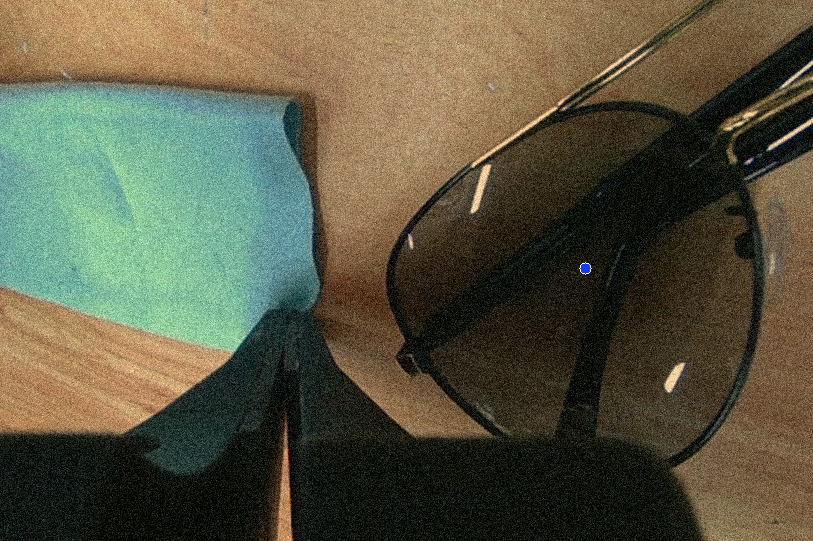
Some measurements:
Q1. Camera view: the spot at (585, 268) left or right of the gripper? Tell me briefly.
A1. Confirmed: right.

